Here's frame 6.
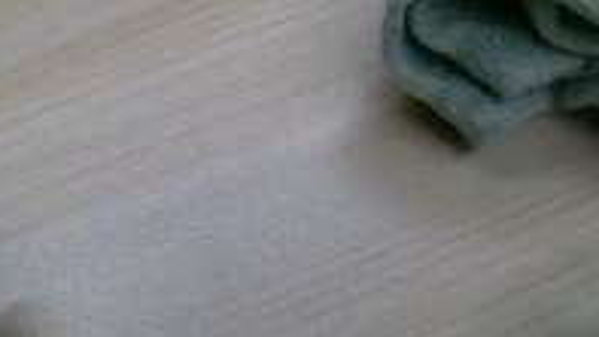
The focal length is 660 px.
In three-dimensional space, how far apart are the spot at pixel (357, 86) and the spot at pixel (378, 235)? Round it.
3 centimeters.

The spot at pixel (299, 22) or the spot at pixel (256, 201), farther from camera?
The spot at pixel (299, 22).

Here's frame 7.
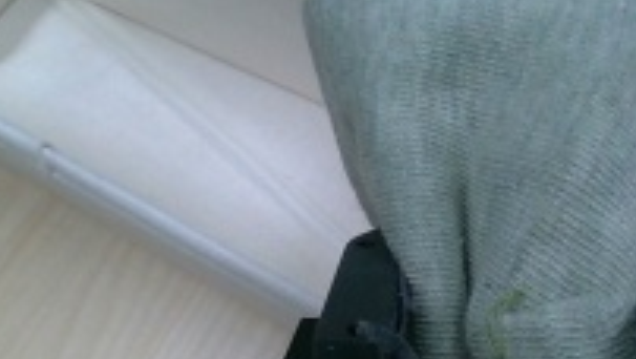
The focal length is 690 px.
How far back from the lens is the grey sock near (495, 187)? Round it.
9 centimeters.

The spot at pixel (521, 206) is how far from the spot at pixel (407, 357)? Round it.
2 centimeters.

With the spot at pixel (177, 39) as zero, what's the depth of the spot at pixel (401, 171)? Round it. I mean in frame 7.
-30 centimeters.

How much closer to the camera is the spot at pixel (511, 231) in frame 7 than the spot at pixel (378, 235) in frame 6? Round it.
3 centimeters.

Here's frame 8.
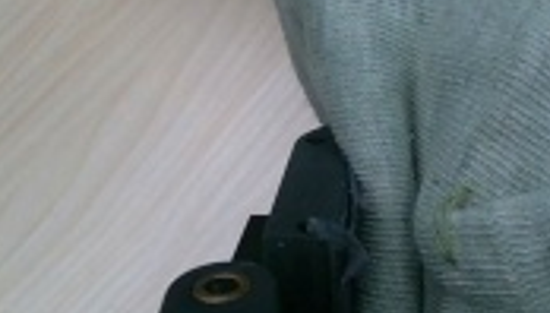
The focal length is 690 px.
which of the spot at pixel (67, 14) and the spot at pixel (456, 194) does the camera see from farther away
The spot at pixel (67, 14).

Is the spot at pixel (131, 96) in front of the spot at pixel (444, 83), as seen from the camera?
No.

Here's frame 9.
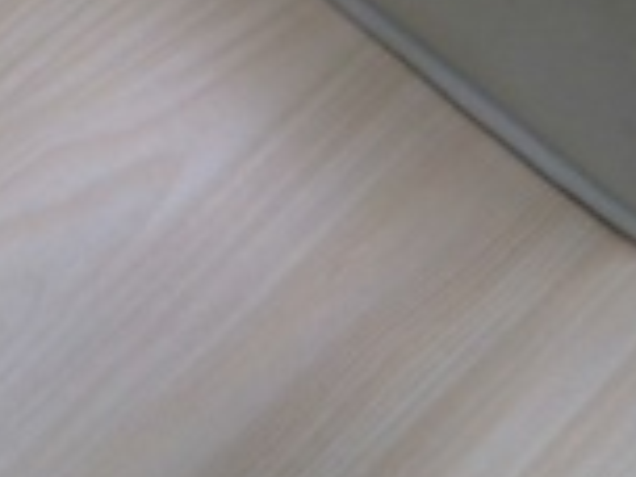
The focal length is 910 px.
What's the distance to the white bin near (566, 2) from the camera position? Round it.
24 centimeters.

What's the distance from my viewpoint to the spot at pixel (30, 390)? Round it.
24 centimeters.

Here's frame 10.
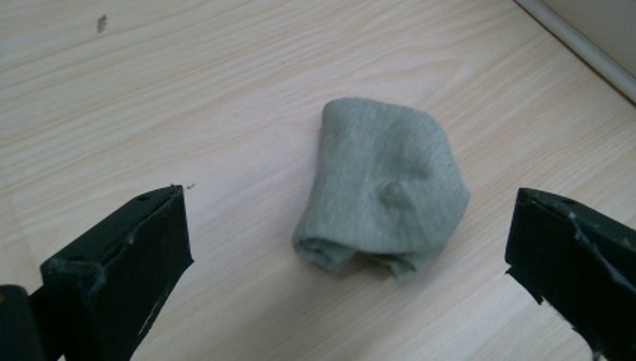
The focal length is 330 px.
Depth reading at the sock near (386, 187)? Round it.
15 centimeters.

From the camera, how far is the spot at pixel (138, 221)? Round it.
7 centimeters.

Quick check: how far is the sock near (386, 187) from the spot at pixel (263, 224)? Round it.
6 centimeters.

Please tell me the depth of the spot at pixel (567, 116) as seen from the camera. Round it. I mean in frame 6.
12 centimeters.

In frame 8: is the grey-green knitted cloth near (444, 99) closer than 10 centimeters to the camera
Yes.

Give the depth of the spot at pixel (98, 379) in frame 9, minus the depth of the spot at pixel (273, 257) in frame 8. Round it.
16 centimeters.

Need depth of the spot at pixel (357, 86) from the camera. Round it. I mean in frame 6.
12 centimeters.

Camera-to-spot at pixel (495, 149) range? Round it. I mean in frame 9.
29 centimeters.

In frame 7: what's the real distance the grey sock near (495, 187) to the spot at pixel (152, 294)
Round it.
27 centimeters.

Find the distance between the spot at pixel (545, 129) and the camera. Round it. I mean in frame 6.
12 centimeters.

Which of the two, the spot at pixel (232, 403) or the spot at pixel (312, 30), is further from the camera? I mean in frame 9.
The spot at pixel (312, 30).

